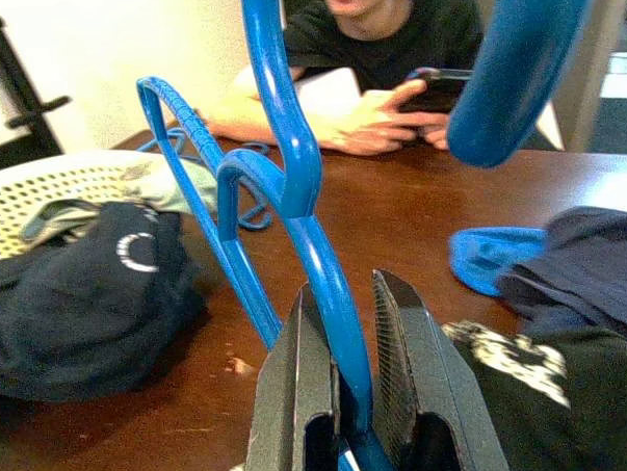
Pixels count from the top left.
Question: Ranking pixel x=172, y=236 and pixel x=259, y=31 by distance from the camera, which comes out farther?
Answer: Pixel x=172, y=236

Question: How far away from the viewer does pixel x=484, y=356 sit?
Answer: 7.8 inches

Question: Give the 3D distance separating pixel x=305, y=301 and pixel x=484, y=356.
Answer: 5.6 inches

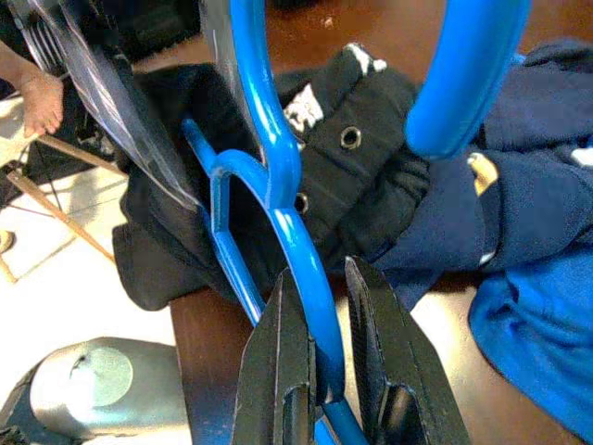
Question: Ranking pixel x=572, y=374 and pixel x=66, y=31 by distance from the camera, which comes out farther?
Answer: Pixel x=572, y=374

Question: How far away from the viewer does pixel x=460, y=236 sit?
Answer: 8.4 inches

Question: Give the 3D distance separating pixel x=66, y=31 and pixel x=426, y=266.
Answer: 8.2 inches

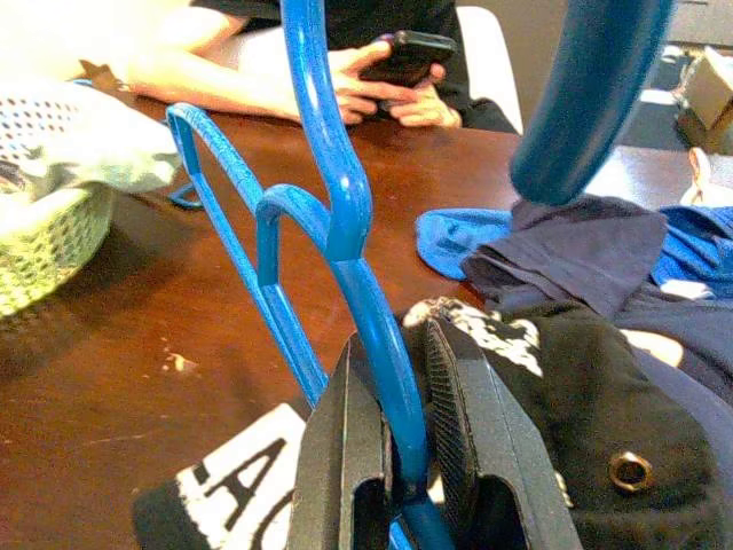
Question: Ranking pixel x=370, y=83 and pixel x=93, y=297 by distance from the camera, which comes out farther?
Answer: Pixel x=370, y=83

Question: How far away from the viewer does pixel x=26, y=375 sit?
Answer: 11.9 inches

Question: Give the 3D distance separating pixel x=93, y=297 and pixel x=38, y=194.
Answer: 3.3 inches

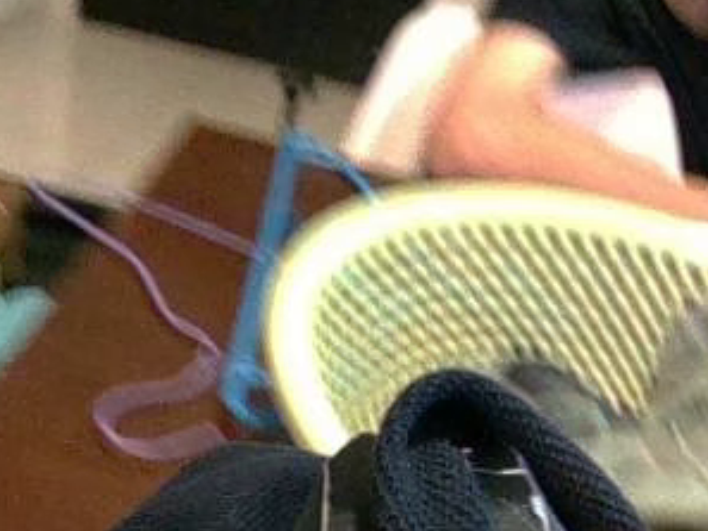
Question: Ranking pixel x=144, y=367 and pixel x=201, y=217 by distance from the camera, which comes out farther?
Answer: Pixel x=201, y=217

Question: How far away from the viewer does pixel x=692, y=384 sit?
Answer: 17.9 inches

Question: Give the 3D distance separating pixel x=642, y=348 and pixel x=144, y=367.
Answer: 9.5 inches

